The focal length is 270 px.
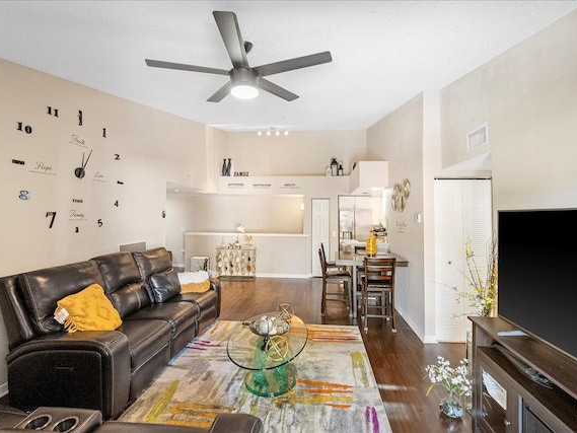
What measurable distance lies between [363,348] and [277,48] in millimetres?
3367

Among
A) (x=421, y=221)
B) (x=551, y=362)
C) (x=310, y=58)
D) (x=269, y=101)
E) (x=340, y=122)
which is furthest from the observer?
(x=340, y=122)

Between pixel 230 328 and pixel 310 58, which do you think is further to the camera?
pixel 230 328

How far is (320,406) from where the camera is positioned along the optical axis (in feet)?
7.24

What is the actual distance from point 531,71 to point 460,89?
3.14 feet

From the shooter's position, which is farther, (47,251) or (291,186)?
(291,186)

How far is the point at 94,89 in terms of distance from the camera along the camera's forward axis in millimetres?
3431

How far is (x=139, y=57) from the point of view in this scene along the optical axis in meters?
2.79

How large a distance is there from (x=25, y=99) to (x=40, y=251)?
1.52 metres

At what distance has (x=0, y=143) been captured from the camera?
2.55 m

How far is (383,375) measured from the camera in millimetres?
2647

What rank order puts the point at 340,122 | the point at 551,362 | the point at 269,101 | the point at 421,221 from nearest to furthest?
1. the point at 551,362
2. the point at 421,221
3. the point at 269,101
4. the point at 340,122

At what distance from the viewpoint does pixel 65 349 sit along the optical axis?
6.69 feet

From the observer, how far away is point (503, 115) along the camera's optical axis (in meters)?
2.33

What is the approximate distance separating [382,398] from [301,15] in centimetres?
323

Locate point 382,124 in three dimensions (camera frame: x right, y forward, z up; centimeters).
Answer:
(181, 511, 176)

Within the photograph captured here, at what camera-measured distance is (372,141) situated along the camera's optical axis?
6042 millimetres

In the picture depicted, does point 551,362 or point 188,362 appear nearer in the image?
point 551,362

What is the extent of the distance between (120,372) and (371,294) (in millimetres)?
3516

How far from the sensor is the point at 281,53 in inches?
105

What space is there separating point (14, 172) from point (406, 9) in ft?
12.2

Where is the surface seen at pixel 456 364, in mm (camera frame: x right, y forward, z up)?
(1828, 2876, -1602)

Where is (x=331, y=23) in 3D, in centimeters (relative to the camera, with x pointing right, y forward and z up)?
(35, 220, 157)
